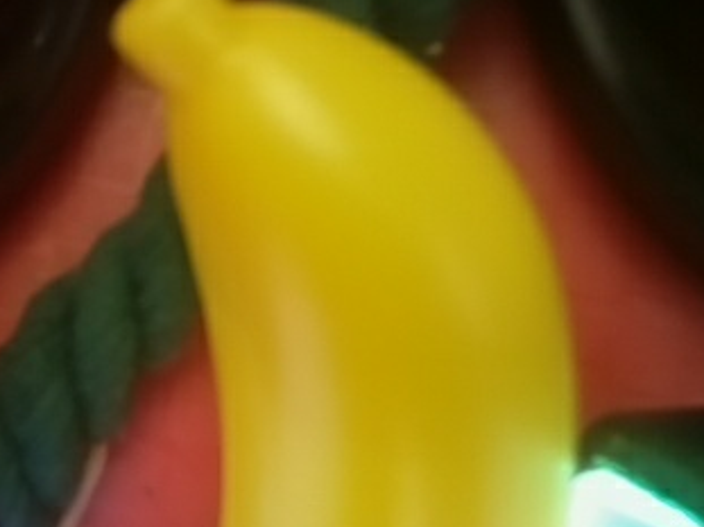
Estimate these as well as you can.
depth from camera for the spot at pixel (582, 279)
~0.078 meters

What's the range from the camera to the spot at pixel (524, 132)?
~0.078 meters

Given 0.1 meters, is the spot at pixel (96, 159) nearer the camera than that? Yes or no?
yes

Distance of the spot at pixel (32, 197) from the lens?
~0.070 meters

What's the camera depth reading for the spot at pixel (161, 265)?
~0.063 meters

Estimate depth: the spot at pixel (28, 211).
~0.070 meters

